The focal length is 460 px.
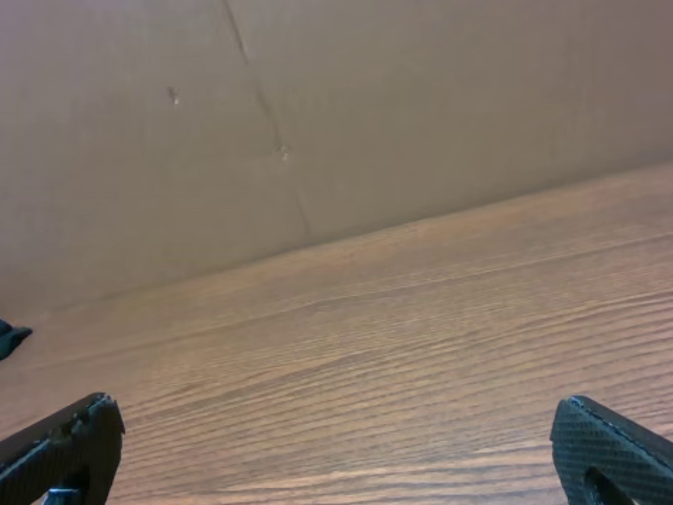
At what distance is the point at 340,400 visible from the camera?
1.199 feet

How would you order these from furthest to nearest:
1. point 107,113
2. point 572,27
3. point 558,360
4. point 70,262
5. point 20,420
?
1. point 70,262
2. point 107,113
3. point 572,27
4. point 20,420
5. point 558,360

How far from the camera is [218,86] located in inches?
21.73

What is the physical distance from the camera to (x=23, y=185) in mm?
616

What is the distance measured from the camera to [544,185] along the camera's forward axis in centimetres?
60.5

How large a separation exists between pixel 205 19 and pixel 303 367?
1.309 ft

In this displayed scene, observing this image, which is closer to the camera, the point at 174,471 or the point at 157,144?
the point at 174,471

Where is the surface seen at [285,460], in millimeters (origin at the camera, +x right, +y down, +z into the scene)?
(-37, 149, 329)

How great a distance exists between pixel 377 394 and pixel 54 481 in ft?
1.002

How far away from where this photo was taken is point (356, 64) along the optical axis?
0.540 meters

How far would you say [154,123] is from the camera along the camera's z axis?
57.2cm

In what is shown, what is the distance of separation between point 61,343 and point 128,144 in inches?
10.92

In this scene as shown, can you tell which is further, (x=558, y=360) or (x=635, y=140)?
(x=635, y=140)

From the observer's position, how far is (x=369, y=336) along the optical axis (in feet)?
1.406

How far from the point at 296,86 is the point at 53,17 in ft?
0.928

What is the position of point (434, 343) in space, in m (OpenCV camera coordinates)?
(0.084, 0.078, 0.395)

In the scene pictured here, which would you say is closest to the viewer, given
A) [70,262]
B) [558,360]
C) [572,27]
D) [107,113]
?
[558,360]

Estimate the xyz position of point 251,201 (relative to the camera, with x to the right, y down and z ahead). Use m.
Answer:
(-0.116, -0.069, 0.625)

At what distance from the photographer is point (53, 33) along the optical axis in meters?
0.523

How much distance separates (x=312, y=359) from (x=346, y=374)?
0.044 m

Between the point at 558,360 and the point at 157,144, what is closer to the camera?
the point at 558,360

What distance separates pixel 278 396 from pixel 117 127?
0.403m

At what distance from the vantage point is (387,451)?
31.1 centimetres
